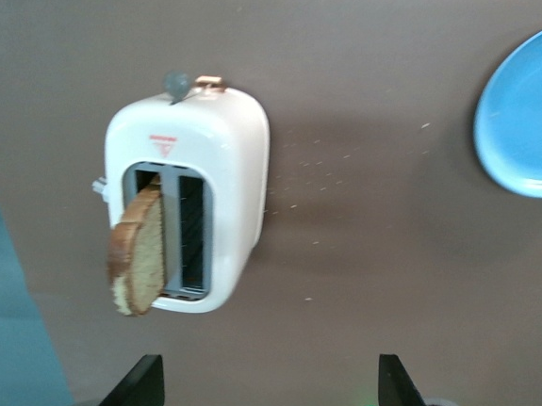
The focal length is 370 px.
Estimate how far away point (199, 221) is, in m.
0.371
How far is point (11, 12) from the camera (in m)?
0.436
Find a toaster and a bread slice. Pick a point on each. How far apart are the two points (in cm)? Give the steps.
Toaster: at (201, 138), depth: about 31.5 cm
Bread slice: at (136, 262), depth: about 31.0 cm
Offset in the image plane: about 12.0 cm
Depth offset = 31.5 - 31.0 = 0.5 cm
Straight-line distance = sqrt(offset in the image plane^2 + depth offset^2) = sqrt(12.0^2 + 0.5^2) = 12.0 cm
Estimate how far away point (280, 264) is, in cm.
55.3
